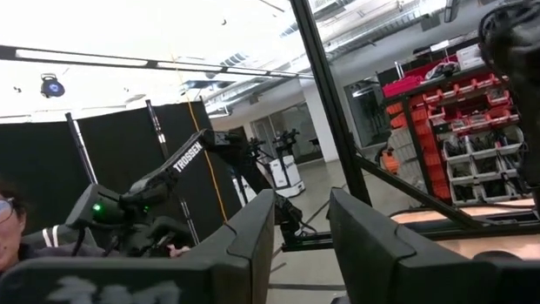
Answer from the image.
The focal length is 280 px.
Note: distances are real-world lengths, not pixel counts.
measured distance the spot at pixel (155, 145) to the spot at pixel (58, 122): 2.0 feet
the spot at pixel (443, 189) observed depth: 6.8 feet
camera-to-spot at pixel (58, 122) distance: 5.7 feet
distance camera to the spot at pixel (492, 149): 5.8 feet
